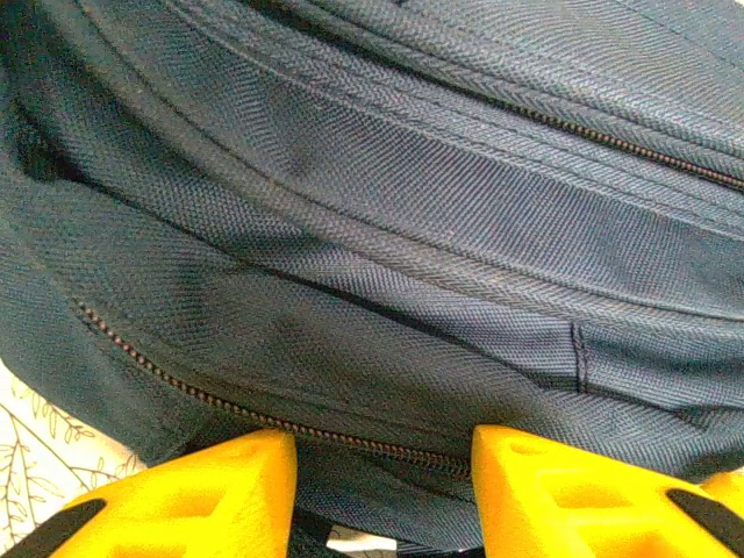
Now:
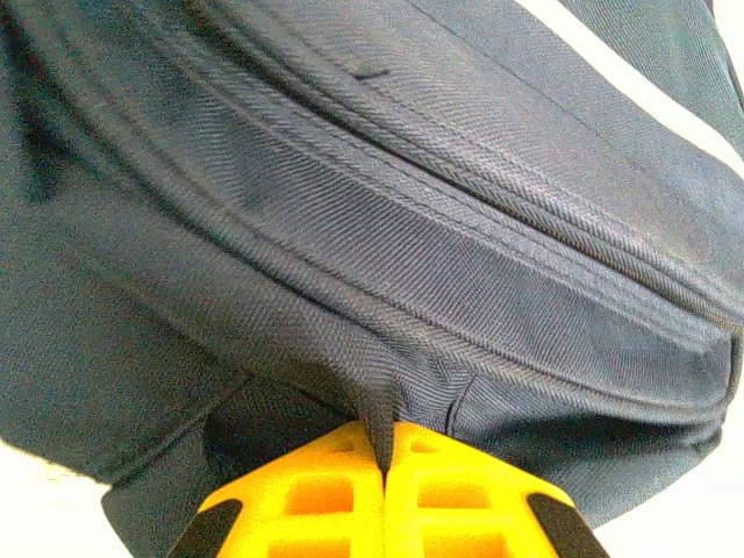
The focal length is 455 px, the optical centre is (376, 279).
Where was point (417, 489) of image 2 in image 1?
on the gripper
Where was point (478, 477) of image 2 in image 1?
on the gripper
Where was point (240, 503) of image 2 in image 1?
on the gripper
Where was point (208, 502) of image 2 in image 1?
on the gripper
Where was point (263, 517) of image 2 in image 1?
on the gripper
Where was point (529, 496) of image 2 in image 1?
on the gripper
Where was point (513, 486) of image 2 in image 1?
on the gripper
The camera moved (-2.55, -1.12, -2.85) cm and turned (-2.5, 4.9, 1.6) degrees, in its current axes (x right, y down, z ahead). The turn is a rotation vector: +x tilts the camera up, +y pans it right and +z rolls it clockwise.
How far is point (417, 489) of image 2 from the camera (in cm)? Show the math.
In image 1: it moves with the camera, so can't triangulate
Estimated depth ~ 6.8 cm
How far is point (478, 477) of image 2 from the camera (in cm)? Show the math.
In image 1: it moves with the camera, so can't triangulate
Estimated depth ~ 7.0 cm
